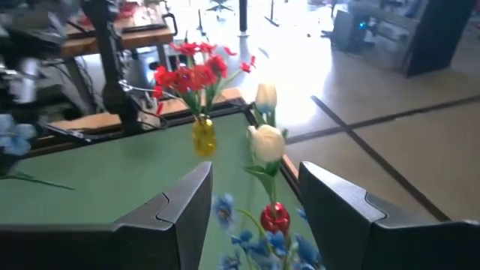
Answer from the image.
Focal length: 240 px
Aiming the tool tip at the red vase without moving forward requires 4.6 cm to the right and 21.9 cm down.
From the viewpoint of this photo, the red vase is 39.2 cm away.
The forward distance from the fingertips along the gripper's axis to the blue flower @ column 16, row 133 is 19.6 cm.
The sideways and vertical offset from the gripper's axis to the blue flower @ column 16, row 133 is 29.9 cm to the left and 5.5 cm down.
